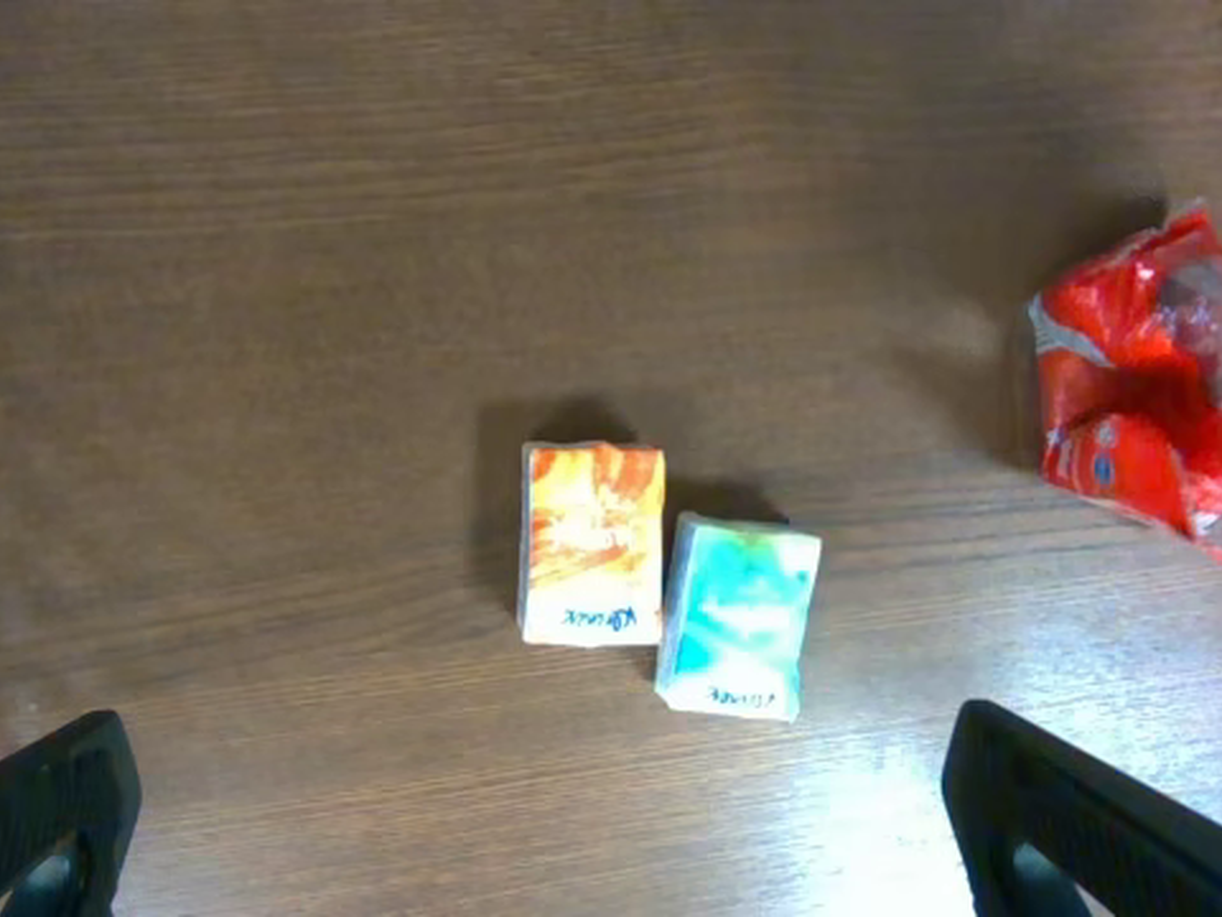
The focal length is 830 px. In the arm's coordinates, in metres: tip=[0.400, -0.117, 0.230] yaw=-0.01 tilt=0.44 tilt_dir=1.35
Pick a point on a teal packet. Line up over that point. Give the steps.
Teal packet: at (744, 561)
Going straight down, the gripper lands at: (487, 529)
Error right in the picture ≈ 0.097 m
Error up in the picture ≈ -0.009 m
Picture right, in the arm's axes = (cos(yaw), sin(yaw)) = (cos(-0.01), sin(-0.01)) = (1.000, -0.010)
Picture up, in the arm's axes = (-sin(yaw), cos(yaw)) = (0.010, 1.000)
Move = error right · picture right + error up · picture up = 0.097 · (1.000, -0.010) + (-0.009) · (0.010, 1.000) = (0.097, -0.010) m
Goal = tip + move = (0.400, -0.117) + (0.097, -0.010) = (0.497, -0.127) m
Length of the move = √(0.097² + (-0.010)²) = 0.098 m
Lined up already (within 0.02 m)? 0.098 ≥ 0.02, so no
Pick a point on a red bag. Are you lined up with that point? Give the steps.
Red bag: at (1146, 322)
Going straight down, the gripper lands at: (487, 529)
Error right in the picture ≈ 0.248 m
Error up in the picture ≈ 0.083 m
Picture right, in the arm's axes = (cos(yaw), sin(yaw)) = (cos(-0.01), sin(-0.01)) = (1.000, -0.010)
Picture up, in the arm's axes = (-sin(yaw), cos(yaw)) = (0.010, 1.000)
Move = error right · picture right + error up · picture up = 0.248 · (1.000, -0.010) + 0.083 · (0.010, 1.000) = (0.249, 0.081) m
Goal = tip + move = (0.400, -0.117) + (0.249, 0.081) = (0.649, -0.036) m
Length of the move = √(0.249² + 0.081²) = 0.262 m
Lined up (within 0.02 m)? 0.262 ≥ 0.02, so no
